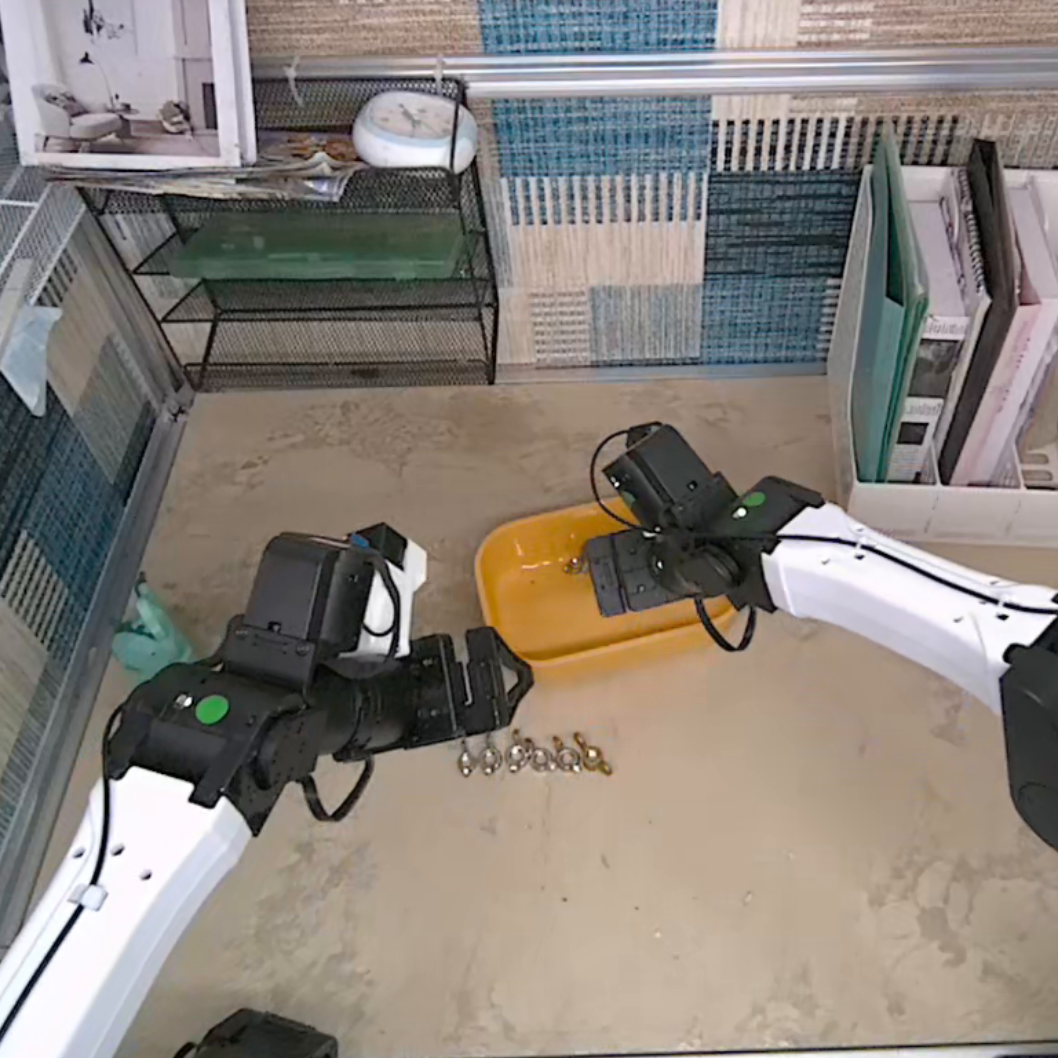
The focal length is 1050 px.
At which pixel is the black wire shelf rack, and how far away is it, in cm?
(243, 266), 95.1 cm
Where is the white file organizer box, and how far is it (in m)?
(1032, 346), 0.958 m
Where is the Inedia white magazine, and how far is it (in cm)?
(128, 40), 80.0 cm
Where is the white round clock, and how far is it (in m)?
(391, 126), 0.918 m
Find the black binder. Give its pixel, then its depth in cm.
(982, 159), 97.2 cm
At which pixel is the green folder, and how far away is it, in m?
(893, 325), 0.856 m
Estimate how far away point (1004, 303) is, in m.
0.85
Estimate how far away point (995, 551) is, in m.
1.08
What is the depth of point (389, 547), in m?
0.70
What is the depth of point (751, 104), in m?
1.01
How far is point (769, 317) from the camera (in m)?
1.22
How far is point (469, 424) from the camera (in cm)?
119.1
